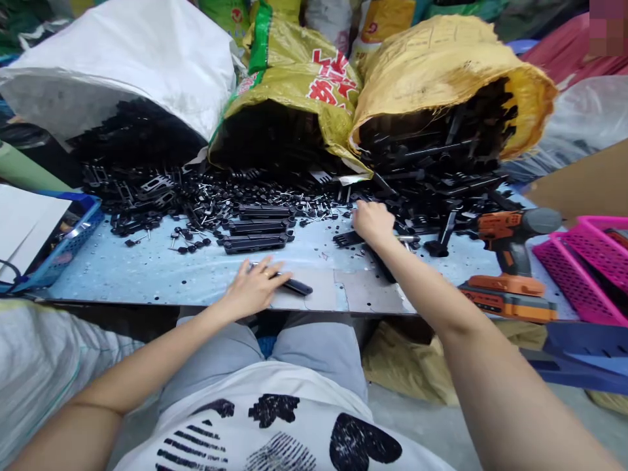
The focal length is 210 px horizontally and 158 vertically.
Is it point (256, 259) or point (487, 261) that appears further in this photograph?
point (487, 261)

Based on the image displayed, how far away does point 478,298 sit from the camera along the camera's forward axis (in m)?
0.446

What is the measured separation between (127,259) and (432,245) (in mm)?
693

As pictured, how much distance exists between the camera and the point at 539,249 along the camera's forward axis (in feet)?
2.148

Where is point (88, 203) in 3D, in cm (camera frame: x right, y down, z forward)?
(-47.8, -9.0, 35.5)

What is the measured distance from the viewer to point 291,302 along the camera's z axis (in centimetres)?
40.6

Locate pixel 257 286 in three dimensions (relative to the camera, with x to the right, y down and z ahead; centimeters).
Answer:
(-9.6, 11.2, 33.0)

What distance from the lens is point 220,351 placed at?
36.6cm

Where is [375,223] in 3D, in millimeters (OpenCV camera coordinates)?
(110, -28, 427)

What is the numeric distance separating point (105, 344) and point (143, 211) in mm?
404

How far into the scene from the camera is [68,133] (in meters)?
0.397

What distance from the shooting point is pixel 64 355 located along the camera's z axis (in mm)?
270

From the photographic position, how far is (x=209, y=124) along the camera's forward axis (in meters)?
0.486

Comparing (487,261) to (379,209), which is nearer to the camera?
(379,209)

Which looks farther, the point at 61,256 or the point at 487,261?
the point at 487,261

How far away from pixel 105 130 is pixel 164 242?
481mm

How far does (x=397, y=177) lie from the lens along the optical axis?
1.910ft

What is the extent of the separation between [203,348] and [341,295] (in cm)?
30.1

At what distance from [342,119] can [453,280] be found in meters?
0.541

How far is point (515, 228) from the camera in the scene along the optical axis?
17.37 inches

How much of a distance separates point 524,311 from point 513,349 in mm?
146
